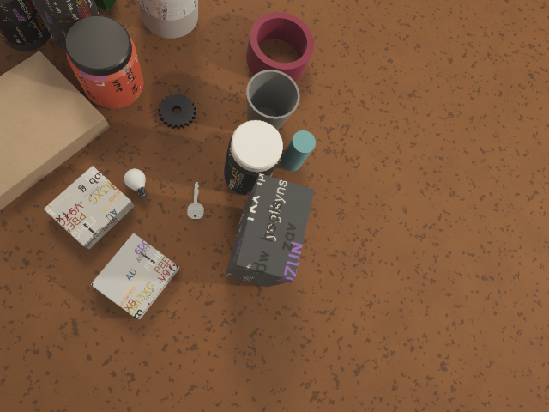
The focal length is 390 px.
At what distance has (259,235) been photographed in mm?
387

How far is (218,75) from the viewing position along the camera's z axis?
597 mm

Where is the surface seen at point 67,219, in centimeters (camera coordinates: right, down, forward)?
(-26.0, 1.7, 48.1)

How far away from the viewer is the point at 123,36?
479 mm

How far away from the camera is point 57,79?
518 millimetres

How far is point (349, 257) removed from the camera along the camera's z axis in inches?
22.32

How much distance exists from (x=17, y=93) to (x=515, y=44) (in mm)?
820

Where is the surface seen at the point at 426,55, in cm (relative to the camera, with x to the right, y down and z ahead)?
(26.2, -25.9, 67.9)

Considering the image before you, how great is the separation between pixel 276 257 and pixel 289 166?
0.212 meters

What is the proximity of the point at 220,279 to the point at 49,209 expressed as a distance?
0.234 meters

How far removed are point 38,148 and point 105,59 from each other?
14.5 cm

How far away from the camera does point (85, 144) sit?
0.531 metres

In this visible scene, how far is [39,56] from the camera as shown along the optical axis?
52.1 cm

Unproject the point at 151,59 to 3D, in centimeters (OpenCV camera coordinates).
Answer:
(-18.6, -22.0, 58.3)

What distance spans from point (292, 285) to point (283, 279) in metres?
0.155

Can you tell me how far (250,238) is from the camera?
1.262 ft

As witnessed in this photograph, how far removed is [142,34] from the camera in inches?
23.25
